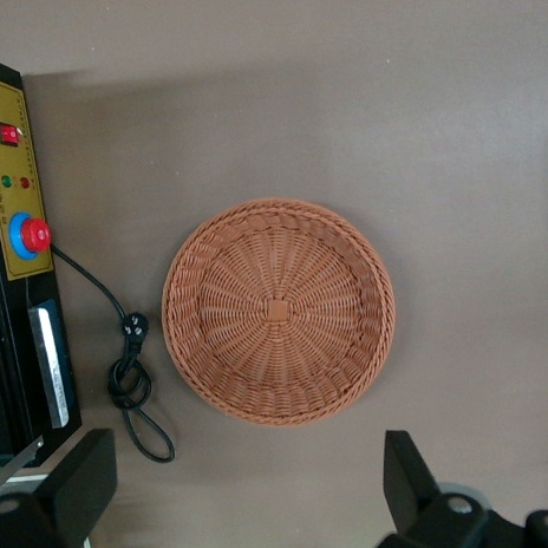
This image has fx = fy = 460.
> What's the distance from the claw tips to the whole basket located at (276, 311)?
Options: 449 mm | 779 mm
449 mm
